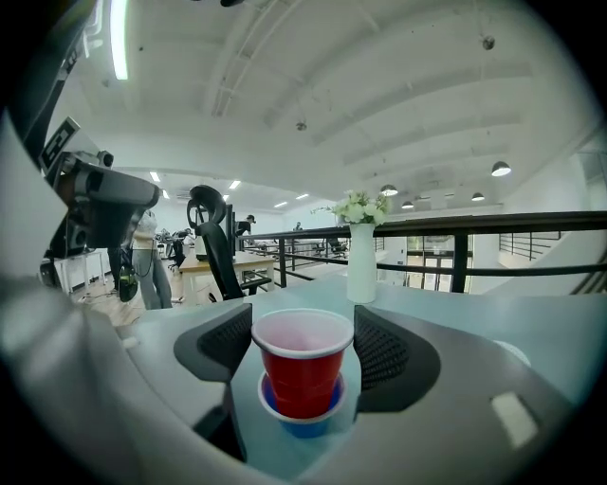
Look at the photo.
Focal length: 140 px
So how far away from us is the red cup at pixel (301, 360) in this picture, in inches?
2.3 in
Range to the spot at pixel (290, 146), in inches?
127.9 in
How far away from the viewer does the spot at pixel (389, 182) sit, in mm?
4902 mm
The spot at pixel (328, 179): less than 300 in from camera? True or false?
True
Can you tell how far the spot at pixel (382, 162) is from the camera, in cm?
401.4 cm
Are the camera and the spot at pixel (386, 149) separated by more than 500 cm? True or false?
False
